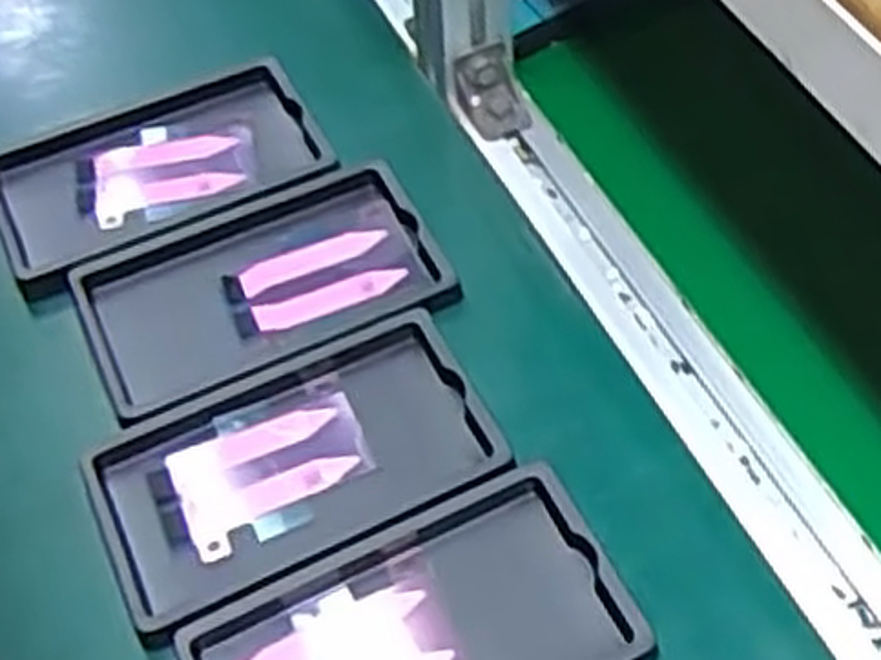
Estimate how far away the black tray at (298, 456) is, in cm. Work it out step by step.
Opposite edges: (110, 556), (462, 373)
Physical size ≈ 16.6 cm
Size in the image = √((462 − 110)² + (556 − 373)²) = 397 px
Focal length ≈ 1270 px
Depth = focal length × physical size / size in the image = 1270 × 16.6 / 397 = 53.1 cm
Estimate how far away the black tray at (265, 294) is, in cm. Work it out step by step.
Opposite edges: (90, 350), (422, 220)
Physical size ≈ 16.6 cm
Size in the image = √((422 − 90)² + (350 − 220)²) = 357 px
Depth = focal length × physical size / size in the image = 1270 × 16.6 / 357 = 59.1 cm
